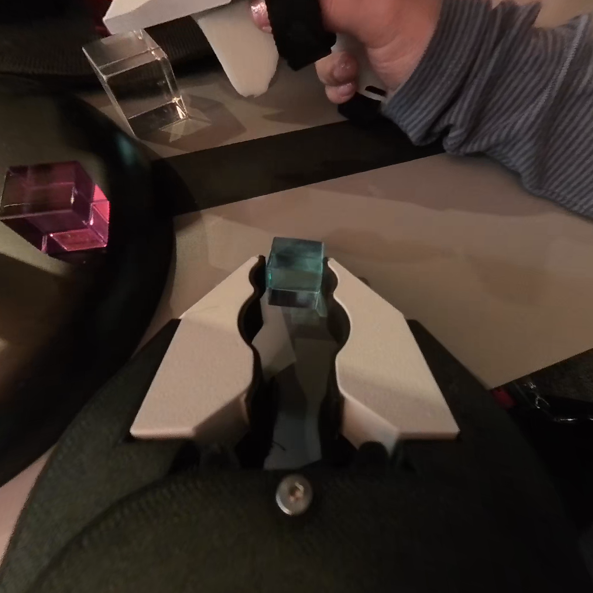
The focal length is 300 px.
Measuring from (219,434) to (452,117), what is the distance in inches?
7.60

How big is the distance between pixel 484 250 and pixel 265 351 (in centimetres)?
13.6

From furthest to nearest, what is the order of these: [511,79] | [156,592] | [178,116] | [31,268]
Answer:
[178,116], [511,79], [31,268], [156,592]

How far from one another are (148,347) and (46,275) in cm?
7.4

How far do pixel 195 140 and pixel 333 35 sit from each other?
0.105 meters

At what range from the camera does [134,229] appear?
143mm

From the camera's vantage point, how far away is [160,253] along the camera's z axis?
15.3cm

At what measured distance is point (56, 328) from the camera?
11.6 cm

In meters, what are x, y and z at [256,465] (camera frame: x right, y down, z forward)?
(-0.017, 0.070, 0.126)

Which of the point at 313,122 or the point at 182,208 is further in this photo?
the point at 313,122

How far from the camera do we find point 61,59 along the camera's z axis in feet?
0.687

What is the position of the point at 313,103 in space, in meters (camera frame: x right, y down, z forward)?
(0.013, -0.142, 0.215)

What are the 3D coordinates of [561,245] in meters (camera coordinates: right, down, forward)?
(0.153, -0.030, 0.171)

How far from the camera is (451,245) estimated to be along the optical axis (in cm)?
17.0

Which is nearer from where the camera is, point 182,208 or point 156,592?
point 156,592

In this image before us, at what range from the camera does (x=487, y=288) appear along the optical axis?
0.160 meters

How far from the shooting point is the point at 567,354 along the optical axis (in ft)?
0.478

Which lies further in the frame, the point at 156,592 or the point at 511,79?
the point at 511,79

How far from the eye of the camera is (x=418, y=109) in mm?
164

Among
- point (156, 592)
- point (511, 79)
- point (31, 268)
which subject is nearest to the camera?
point (156, 592)

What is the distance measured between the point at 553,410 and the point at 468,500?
0.306 m

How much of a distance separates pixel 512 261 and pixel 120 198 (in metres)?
0.210

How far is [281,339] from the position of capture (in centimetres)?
14.7
